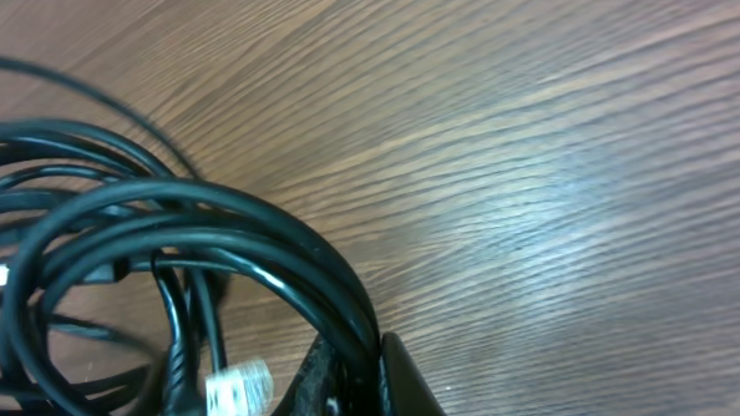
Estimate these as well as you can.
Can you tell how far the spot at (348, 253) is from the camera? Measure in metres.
0.247 m
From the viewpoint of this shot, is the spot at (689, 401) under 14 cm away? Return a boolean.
False
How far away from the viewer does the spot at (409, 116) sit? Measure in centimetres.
24.6 cm
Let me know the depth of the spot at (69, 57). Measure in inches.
16.3 in
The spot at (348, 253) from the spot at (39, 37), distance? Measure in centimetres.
46.2 cm
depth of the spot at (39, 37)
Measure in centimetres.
44.7 cm
